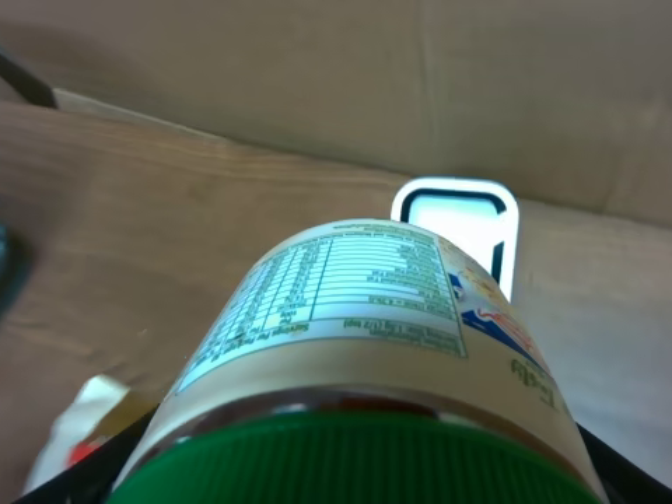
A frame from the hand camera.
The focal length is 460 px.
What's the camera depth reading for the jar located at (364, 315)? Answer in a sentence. That's 6.6 cm.
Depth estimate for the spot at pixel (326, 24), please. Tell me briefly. About 31.9 cm from the camera.
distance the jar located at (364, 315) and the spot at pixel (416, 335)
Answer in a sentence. It comes to 0.8 cm.
